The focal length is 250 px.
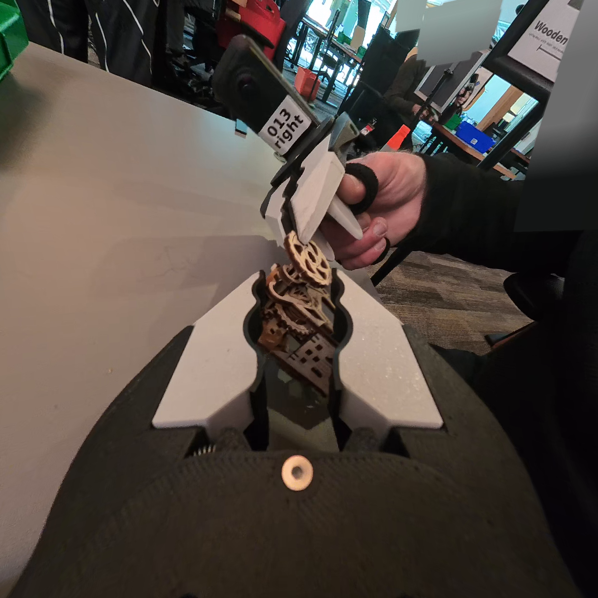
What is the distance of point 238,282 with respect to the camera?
0.714 ft

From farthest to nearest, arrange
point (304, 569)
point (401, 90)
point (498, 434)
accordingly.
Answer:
1. point (401, 90)
2. point (498, 434)
3. point (304, 569)

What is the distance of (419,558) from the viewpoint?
0.039m

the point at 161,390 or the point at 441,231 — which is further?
the point at 441,231

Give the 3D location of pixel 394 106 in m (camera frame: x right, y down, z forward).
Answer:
(0.687, -1.391, 1.812)

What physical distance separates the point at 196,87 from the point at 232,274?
2.595m

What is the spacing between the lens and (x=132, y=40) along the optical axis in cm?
87.4

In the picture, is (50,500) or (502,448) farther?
(50,500)

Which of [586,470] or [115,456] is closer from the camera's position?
[115,456]

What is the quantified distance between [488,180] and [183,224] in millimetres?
294

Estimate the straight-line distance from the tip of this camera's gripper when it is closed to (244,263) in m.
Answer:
0.099

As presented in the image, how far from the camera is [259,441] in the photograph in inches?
5.91

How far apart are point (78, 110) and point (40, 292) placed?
0.246 meters

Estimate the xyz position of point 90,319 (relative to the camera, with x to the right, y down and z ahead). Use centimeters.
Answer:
(-12.7, 1.2, 15.3)

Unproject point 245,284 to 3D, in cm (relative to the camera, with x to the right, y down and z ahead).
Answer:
(-2.5, -0.7, 11.7)

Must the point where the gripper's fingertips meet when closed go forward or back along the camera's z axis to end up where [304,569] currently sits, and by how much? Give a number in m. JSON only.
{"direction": "back", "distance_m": 0.113}

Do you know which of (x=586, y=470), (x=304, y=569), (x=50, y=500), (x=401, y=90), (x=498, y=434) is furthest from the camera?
(x=401, y=90)

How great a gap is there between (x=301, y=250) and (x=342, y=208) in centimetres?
6.0

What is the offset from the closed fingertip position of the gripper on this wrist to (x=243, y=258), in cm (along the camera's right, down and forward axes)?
(-5.3, -2.4, 8.8)

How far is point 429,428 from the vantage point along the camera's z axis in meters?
0.061

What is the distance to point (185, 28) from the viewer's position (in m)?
2.763

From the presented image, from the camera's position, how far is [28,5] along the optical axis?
2.523 feet

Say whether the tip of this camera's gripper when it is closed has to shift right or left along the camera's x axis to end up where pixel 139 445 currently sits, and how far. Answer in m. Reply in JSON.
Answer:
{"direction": "left", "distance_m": 0.037}

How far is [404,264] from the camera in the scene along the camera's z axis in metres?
1.917

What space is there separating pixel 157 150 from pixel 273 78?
17.1 centimetres

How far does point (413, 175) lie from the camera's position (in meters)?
0.208

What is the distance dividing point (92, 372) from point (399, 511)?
0.159 metres
